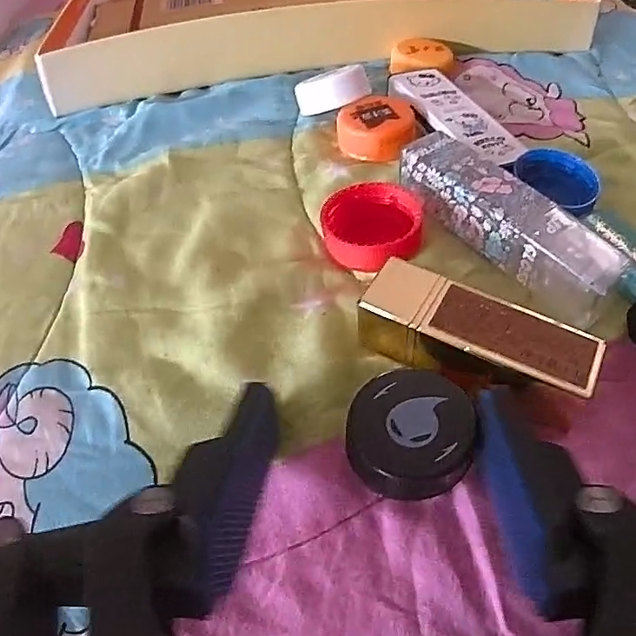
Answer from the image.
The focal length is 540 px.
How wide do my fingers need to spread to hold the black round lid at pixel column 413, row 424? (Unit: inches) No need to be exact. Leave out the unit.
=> 1
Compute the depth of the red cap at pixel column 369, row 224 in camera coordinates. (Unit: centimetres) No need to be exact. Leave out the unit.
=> 17
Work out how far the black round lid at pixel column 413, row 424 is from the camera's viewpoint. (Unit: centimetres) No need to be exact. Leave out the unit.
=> 11
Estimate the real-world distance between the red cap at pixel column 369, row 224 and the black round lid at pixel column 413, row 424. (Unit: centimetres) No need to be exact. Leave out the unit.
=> 7
